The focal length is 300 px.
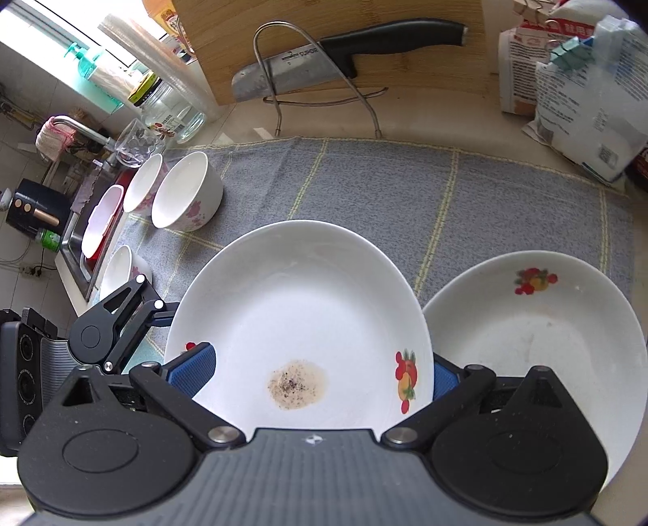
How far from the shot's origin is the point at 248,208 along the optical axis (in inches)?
13.29

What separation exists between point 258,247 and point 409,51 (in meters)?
0.204

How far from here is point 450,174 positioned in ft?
0.764

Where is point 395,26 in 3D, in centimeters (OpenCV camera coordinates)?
(6.2, -19.1, 16.2)

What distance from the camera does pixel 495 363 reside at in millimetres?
173

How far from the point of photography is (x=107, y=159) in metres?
0.648

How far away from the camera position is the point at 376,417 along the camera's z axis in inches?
4.94

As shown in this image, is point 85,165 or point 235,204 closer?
point 235,204

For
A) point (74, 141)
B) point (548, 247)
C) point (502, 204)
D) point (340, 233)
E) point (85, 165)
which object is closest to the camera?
point (340, 233)

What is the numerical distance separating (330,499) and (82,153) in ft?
4.766

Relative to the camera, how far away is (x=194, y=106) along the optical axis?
0.459 metres

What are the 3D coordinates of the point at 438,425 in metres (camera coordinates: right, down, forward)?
(0.030, 0.036, 0.062)

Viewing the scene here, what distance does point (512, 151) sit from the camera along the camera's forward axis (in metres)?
0.208

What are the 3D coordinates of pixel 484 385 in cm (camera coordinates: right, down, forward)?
(5.2, 3.3, 7.7)

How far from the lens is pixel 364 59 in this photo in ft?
0.705

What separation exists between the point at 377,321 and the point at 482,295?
8.7 cm

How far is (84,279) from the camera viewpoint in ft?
1.984

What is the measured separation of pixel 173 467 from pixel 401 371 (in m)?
0.100

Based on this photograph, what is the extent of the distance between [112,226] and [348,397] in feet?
2.123

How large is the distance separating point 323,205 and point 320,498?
26.9 cm

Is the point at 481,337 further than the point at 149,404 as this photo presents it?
Yes

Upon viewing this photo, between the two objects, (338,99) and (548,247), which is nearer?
(548,247)

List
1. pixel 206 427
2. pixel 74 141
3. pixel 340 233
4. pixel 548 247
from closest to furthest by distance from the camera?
pixel 206 427 → pixel 340 233 → pixel 548 247 → pixel 74 141
